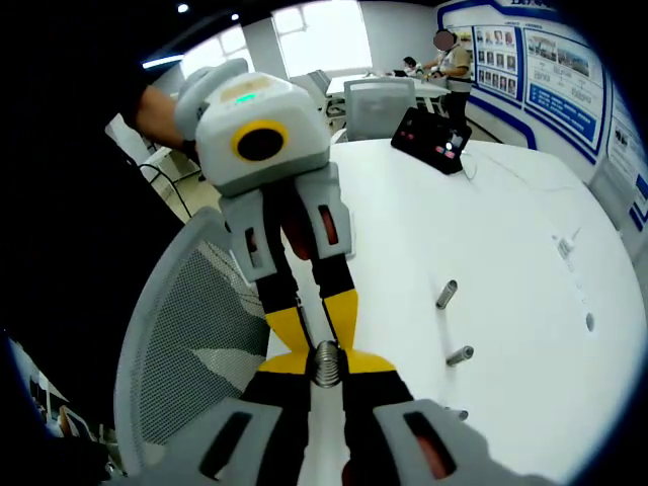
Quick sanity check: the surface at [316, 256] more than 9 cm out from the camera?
Yes.
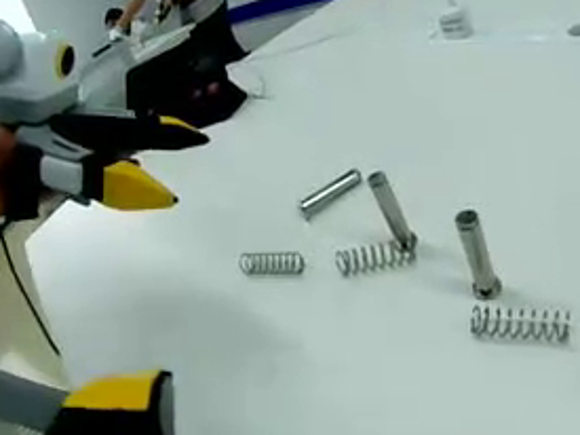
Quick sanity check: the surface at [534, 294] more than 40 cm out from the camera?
No.
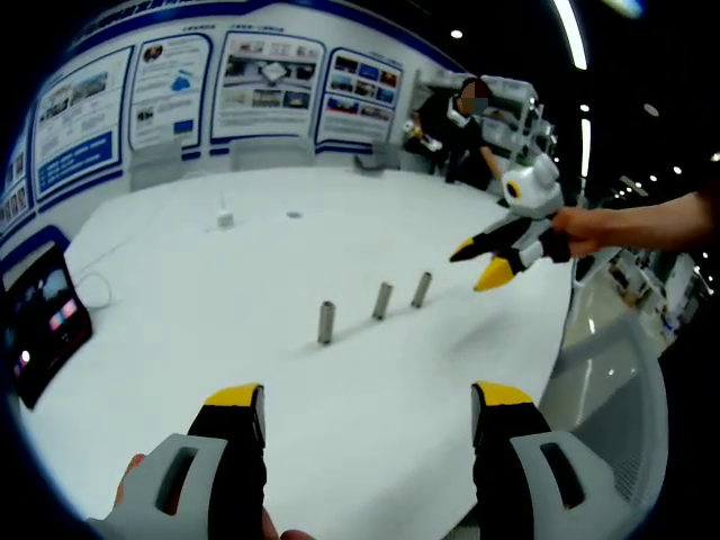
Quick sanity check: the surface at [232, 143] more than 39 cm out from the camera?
Yes.
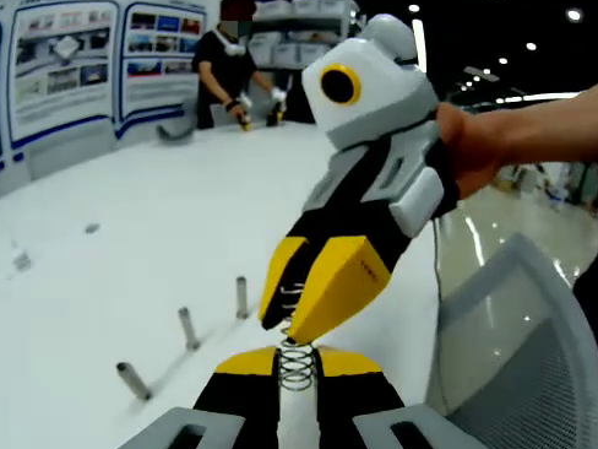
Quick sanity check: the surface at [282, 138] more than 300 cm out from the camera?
No.
